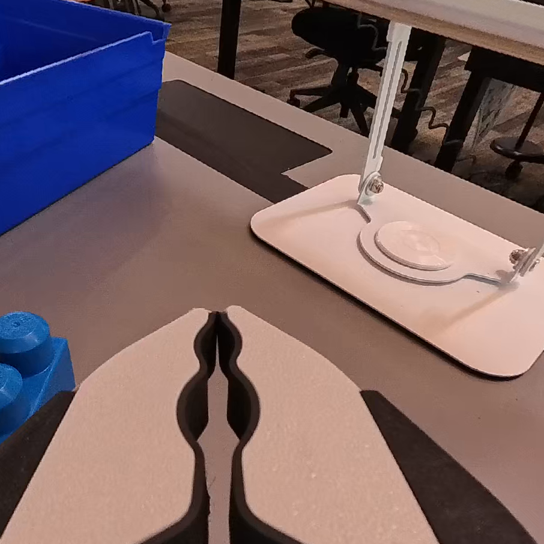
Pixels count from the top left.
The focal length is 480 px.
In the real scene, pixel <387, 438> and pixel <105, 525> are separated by 49 millimetres, point to point.
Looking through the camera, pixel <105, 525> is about 62 millimetres away.
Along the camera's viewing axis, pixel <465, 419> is 274 millimetres out.
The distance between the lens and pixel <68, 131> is 370 millimetres.
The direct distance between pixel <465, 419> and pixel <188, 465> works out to 239 millimetres.
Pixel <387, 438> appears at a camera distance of 84 millimetres.
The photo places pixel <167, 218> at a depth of 395 millimetres.
